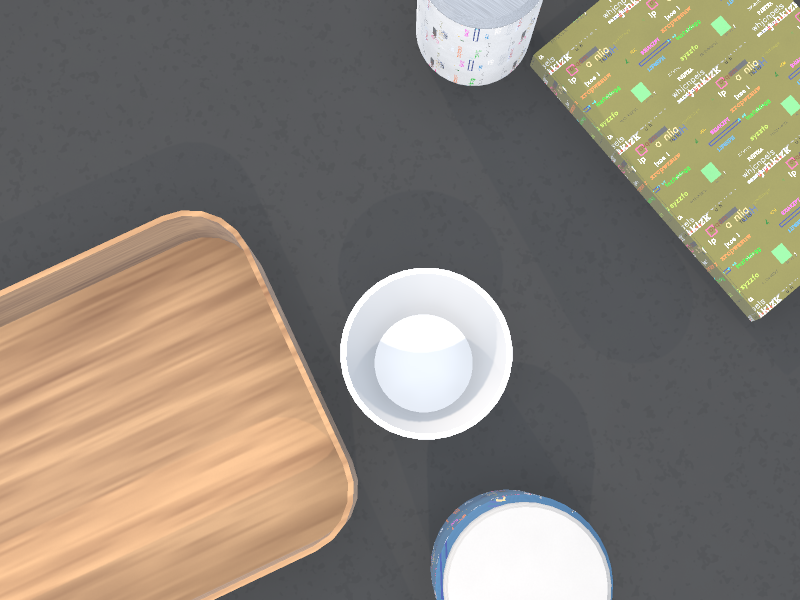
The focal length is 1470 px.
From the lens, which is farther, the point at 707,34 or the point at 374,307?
the point at 707,34

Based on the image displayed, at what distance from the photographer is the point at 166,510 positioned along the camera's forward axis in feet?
2.687

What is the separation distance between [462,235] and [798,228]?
18.7 cm

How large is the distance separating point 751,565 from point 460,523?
8.00 inches

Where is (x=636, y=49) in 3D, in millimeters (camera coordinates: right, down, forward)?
(133, -141, 826)

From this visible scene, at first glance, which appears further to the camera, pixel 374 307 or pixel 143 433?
pixel 143 433

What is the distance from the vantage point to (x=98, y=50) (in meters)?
0.850

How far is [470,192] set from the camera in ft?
2.760

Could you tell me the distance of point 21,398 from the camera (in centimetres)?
82.5

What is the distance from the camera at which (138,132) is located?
2.772ft

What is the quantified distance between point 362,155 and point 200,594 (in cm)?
26.3

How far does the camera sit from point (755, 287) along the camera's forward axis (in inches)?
31.97

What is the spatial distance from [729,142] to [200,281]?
30.7 cm

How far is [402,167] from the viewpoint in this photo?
843mm

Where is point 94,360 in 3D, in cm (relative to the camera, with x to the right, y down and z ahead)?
(-17.2, 3.4, 82.8)

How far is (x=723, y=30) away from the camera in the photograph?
0.827m
